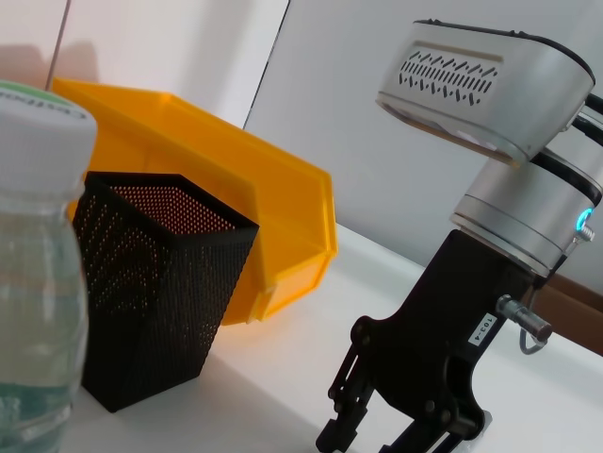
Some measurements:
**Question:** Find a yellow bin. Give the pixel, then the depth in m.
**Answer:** (255, 198), 0.366 m

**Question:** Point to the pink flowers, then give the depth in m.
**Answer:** I can't find the pink flowers in this picture.

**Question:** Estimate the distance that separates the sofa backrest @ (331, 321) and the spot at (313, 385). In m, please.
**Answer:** No sofa backrest in view, so I can't say.

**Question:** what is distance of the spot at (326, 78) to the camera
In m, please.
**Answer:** 0.832 m, roughly.

